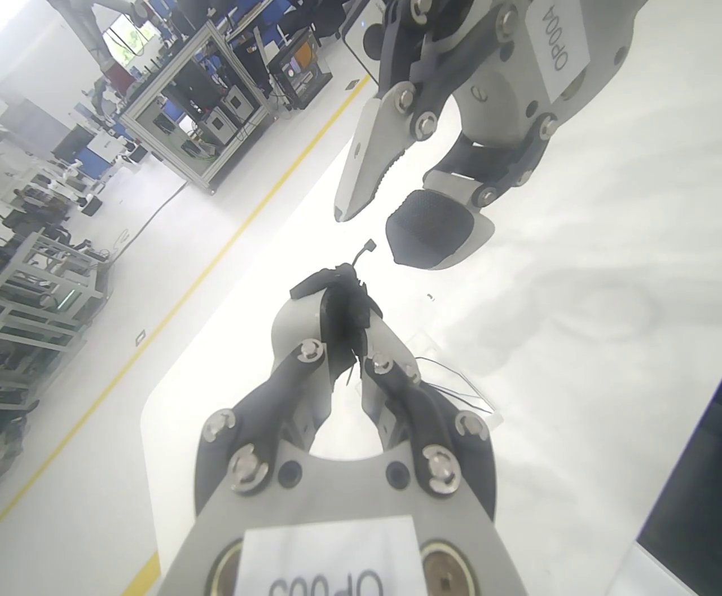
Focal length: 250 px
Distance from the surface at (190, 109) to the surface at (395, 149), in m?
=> 3.583
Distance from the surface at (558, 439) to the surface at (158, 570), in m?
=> 1.764
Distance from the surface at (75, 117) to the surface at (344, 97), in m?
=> 5.161
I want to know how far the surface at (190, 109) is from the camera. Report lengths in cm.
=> 264.2
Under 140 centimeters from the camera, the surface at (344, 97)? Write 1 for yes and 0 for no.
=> 0
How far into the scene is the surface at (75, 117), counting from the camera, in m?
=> 4.285
